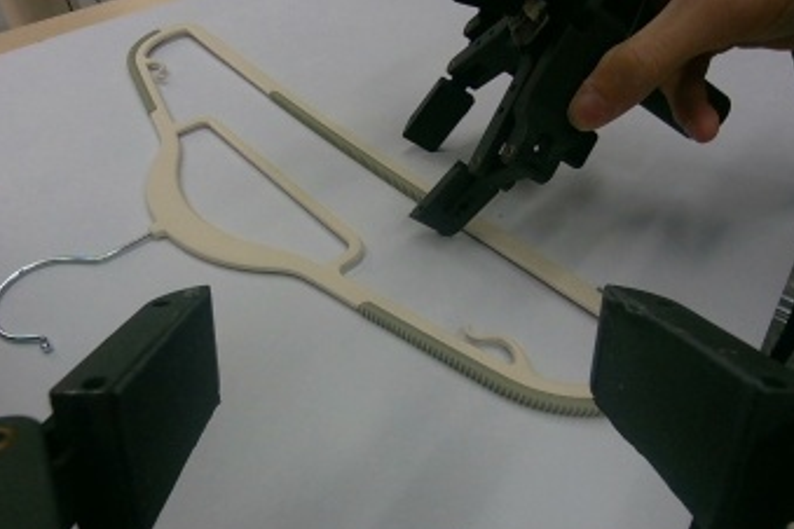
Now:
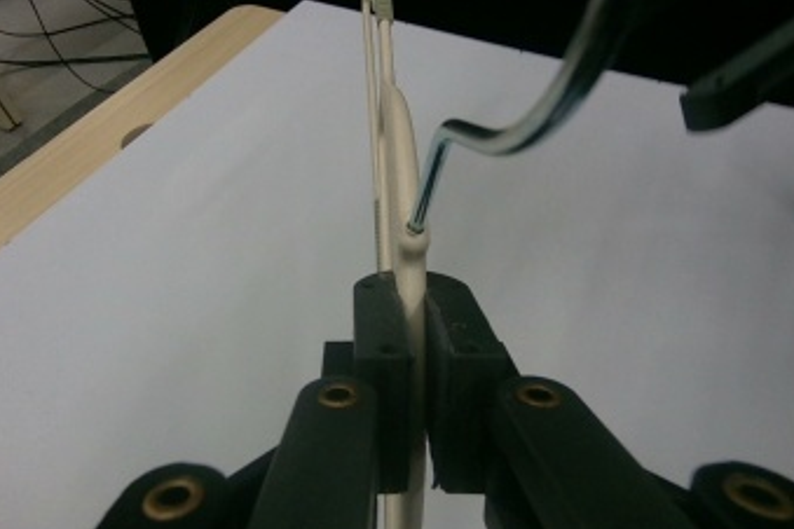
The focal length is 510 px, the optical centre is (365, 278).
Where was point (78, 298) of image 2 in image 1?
[88, 78]
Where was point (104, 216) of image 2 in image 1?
[133, 34]
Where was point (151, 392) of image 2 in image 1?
[127, 144]
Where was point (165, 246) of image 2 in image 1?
[179, 59]
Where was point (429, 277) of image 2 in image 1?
moved
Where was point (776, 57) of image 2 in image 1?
moved
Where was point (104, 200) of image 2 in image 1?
[137, 24]
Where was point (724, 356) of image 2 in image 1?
[714, 215]
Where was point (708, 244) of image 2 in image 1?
[718, 137]
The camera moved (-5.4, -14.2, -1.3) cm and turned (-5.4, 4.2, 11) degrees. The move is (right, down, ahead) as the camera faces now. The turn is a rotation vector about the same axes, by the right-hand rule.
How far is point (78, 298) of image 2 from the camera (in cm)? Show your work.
Match in image 1: (88, 78)
Lens distortion: small
Without the rotation = (88, 78) rotated by (5.4, -4.2, -11) degrees = (-16, 76)
Disparity in y = 76 − 298 = -222 px
Pixels from centre = 76 − 278 = -202 px
Depth = (focal length × move down − pixels from centre × move ahead) / disparity = (510 × (-14.2) − (-202) × (-1.3)) / (-222) = (-7242 − 262.6) / (-222) = -7504.6 / (-222) = 33.8 cm
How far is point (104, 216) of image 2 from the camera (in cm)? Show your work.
Match in image 1: (133, 34)
Lens distortion: small
Without the rotation = (133, 34) rotated by (5.4, -4.2, -11) degrees = (22, 19)
Disparity in y = 19 − 216 = -197 px
Pixels from centre = 19 − 278 = -259 px
Depth = (focal length × move down − pixels from centre × move ahead) / disparity = (510 × (-14.2) − (-259) × (-1.3)) / (-197) = (-7242 − 336.7) / (-197) = -7578.7 / (-197) = 38.5 cm
